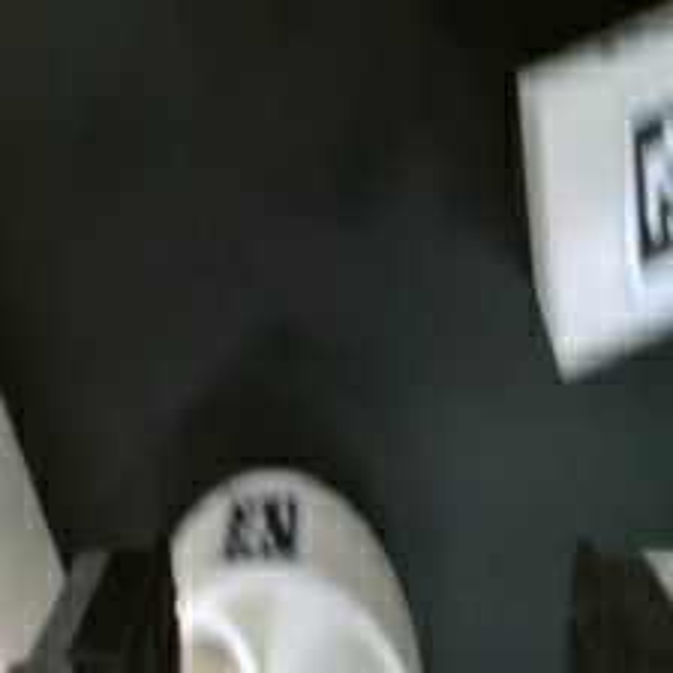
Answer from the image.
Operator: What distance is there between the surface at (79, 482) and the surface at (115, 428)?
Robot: 1.6 centimetres
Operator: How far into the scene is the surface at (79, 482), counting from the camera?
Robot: I'd say 15.1 centimetres.
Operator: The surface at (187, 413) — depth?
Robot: Approximately 14.9 centimetres.
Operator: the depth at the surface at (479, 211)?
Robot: Close to 14.2 centimetres.
